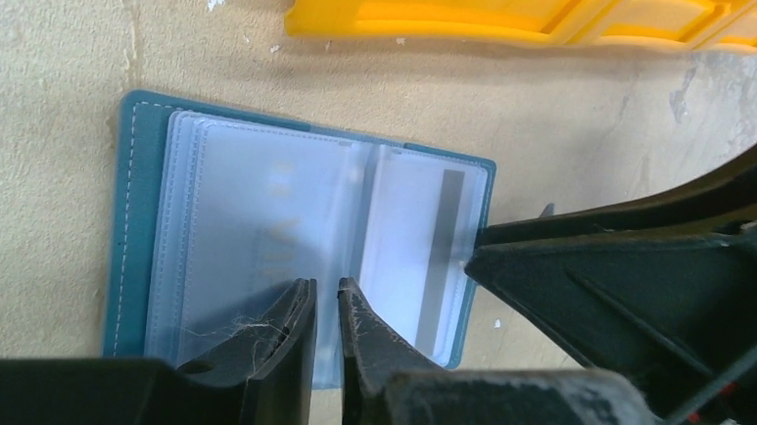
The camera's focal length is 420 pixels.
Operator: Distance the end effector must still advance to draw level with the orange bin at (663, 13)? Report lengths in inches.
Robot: 4.3 in
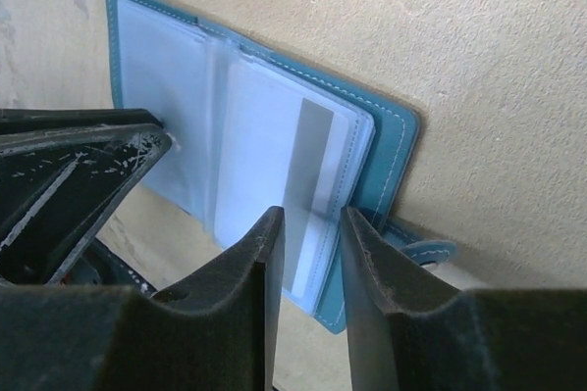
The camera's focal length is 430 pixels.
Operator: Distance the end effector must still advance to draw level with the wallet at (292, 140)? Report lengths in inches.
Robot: 1.1 in
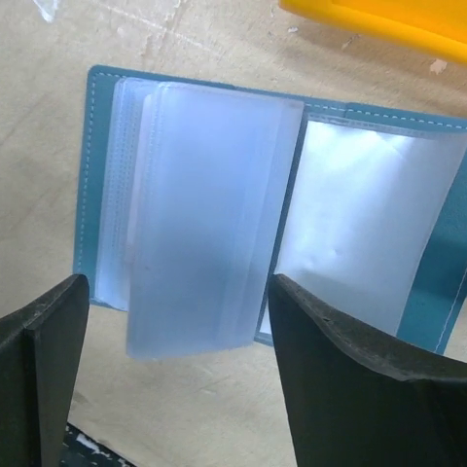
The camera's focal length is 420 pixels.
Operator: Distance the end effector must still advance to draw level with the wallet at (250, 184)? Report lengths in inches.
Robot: 0.9 in
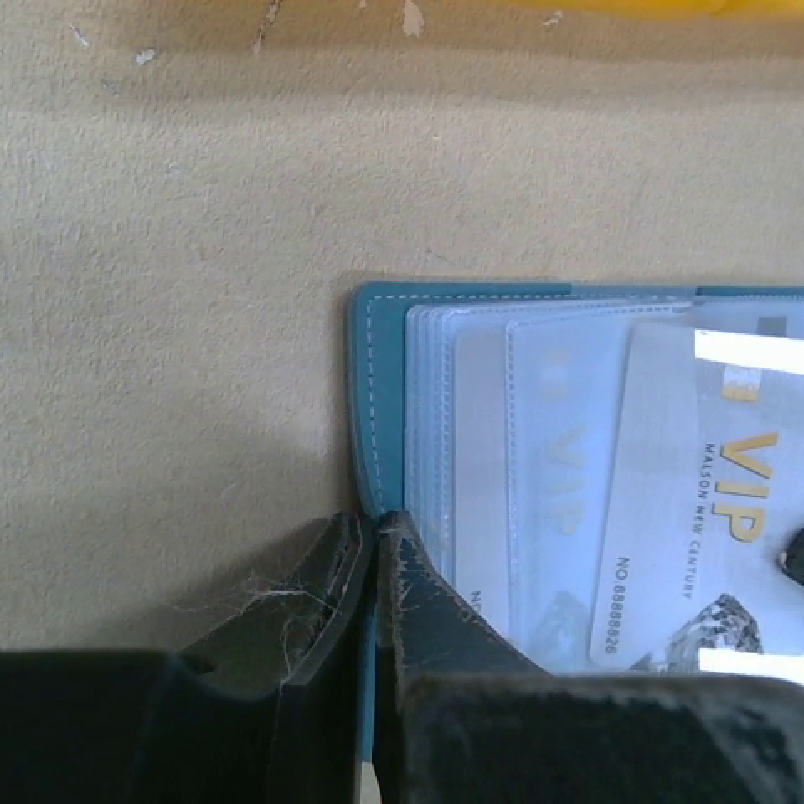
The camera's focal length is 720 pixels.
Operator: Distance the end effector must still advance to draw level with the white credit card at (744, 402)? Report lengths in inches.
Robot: 1.4 in
